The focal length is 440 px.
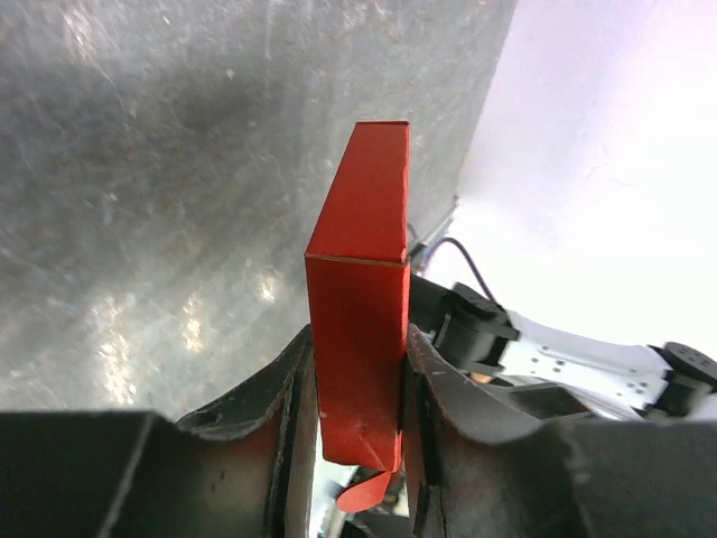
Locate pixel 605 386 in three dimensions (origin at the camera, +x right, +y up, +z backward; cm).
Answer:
(26.2, -12.7, -47.6)

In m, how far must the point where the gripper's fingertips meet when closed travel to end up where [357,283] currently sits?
0.05

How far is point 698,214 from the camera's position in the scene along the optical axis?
633mm

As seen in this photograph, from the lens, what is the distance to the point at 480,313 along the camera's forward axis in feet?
1.59

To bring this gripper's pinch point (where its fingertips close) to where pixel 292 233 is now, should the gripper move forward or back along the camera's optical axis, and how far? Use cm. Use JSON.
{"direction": "forward", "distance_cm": 11.3}

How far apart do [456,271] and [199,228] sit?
0.70 metres

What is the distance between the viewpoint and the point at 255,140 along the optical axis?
0.19 metres

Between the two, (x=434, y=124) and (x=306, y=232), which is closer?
(x=306, y=232)

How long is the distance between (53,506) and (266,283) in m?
0.23

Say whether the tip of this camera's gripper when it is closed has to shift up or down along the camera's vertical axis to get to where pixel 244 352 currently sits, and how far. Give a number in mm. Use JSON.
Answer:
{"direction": "down", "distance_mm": 30}

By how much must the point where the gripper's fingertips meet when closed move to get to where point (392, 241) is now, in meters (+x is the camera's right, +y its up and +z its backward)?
(0.009, 0.026, 0.042)

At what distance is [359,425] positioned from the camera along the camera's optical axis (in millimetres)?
130

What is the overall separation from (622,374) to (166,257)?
0.48 metres

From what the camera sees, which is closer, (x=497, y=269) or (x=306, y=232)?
(x=306, y=232)

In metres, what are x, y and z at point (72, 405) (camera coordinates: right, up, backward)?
(-0.106, -0.049, -0.157)

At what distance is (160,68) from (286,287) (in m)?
0.16

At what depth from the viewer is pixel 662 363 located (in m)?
0.47

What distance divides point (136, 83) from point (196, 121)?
2.9cm

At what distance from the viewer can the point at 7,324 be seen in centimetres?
12.3

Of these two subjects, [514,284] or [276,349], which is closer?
[276,349]

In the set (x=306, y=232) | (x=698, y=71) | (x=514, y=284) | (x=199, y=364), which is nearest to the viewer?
(x=199, y=364)

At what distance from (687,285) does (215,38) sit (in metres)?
0.78

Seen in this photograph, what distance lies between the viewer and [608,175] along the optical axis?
66.4 centimetres

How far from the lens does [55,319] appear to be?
137mm

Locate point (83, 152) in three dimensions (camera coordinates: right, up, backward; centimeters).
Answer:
(-8.0, 3.3, -12.4)

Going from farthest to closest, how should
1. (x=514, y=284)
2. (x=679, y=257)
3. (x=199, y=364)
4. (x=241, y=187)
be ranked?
1. (x=514, y=284)
2. (x=679, y=257)
3. (x=199, y=364)
4. (x=241, y=187)

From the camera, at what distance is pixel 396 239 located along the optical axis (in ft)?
0.36
